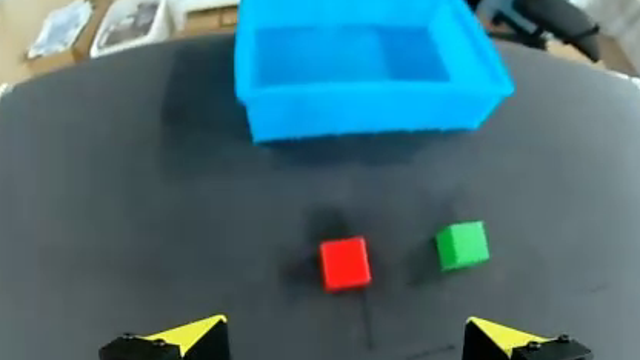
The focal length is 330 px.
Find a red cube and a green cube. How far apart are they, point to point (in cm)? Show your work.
Red cube: pixel (343, 256), depth ≈ 21.9 cm
Green cube: pixel (460, 242), depth ≈ 23.4 cm
Offset across the image ≈ 8.8 cm
Depth offset = 23.4 − 21.9 = 1.5 cm
Total distance = √(offset across the image² + depth offset²) = √(8.8² + 1.5²) = 8.9 cm
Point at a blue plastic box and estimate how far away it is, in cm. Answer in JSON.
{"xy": [343, 53], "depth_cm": 32.0}
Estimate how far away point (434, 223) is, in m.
0.27
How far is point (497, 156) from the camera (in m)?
0.30
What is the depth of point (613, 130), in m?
0.37
